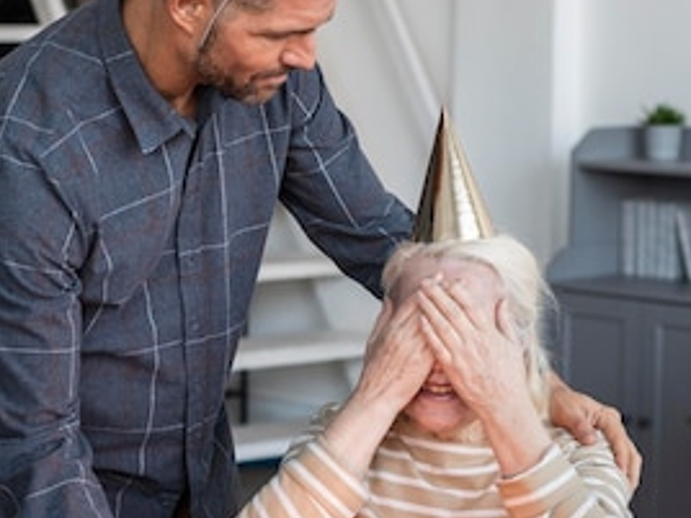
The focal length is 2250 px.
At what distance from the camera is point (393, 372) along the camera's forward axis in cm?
252

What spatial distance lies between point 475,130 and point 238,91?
15.0 ft

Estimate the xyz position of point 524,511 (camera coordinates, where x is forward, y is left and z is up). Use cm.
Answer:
(246, -20, -28)

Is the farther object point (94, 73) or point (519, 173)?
point (519, 173)

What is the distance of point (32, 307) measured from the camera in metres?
2.51

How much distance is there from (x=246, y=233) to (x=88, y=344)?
26 cm

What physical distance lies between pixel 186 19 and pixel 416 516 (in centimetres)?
64

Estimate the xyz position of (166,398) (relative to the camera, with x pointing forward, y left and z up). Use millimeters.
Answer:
(2756, 220, -171)

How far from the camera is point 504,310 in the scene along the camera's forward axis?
101 inches

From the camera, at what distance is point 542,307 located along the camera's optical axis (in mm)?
2730

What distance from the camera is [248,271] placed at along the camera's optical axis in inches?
112

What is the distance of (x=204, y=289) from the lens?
2771 mm

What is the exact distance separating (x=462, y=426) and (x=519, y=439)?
0.19m

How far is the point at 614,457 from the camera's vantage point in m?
2.73

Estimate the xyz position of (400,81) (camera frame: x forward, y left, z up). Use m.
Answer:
(7.44, -0.18, 0.58)

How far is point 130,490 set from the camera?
2.78 metres

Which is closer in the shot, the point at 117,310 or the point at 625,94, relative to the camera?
the point at 117,310

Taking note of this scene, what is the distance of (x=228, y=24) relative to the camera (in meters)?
2.50

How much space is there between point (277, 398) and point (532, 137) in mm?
1552

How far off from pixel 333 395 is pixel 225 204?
16.4 ft

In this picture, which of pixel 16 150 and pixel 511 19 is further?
pixel 511 19
